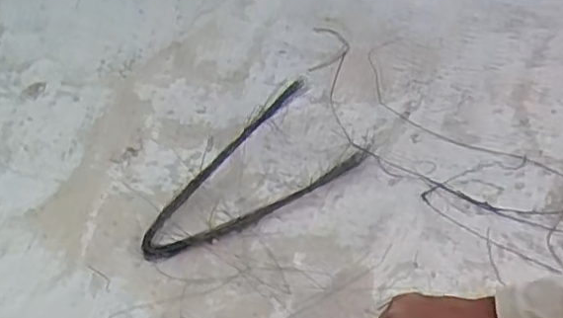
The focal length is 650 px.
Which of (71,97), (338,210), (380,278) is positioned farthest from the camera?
(71,97)

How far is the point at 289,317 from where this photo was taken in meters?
0.934

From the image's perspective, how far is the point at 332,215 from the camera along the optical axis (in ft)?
3.564

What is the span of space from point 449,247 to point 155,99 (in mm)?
675

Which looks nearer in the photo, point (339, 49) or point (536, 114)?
point (536, 114)

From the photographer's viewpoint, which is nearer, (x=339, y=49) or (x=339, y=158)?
(x=339, y=158)

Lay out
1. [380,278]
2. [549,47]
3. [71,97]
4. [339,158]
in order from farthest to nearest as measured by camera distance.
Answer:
[549,47] > [71,97] > [339,158] > [380,278]

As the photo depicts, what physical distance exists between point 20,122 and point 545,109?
105.2cm

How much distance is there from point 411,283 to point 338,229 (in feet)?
0.499

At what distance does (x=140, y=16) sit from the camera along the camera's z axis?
1.566 m

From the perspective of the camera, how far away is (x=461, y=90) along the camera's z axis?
4.442 feet

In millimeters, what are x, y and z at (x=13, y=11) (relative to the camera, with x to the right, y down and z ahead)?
(-660, -364, 1611)

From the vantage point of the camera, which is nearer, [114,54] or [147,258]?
[147,258]

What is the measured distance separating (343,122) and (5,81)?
0.728 m

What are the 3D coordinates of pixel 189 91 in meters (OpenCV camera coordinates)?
(-0.195, -0.143, 1.373)

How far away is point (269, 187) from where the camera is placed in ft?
3.764

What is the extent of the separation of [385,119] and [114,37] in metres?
0.669

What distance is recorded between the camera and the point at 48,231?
1.066 m

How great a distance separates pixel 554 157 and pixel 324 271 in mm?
523

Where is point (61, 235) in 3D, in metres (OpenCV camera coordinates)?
(-0.357, 0.124, 1.063)

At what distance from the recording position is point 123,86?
138.1 cm

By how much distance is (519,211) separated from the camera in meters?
1.091

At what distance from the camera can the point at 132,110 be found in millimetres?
1322
